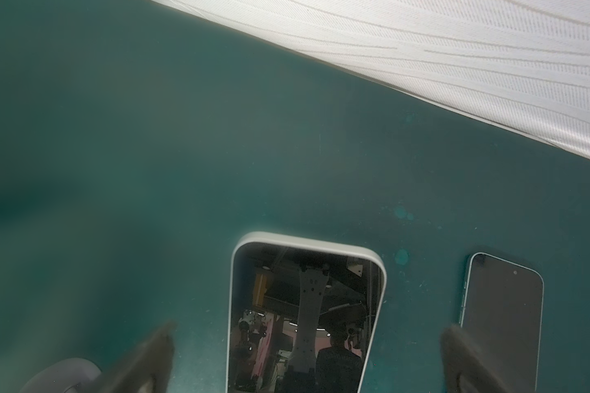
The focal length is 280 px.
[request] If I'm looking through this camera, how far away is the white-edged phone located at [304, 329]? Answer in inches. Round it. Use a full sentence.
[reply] From the viewpoint of this photo, the white-edged phone located at [304, 329] is 5 in away.
